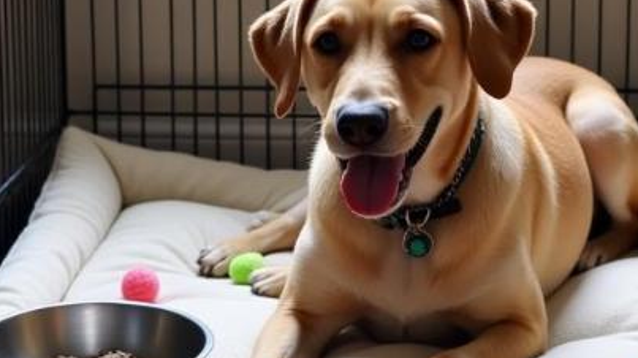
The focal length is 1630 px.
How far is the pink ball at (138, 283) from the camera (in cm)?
296.7
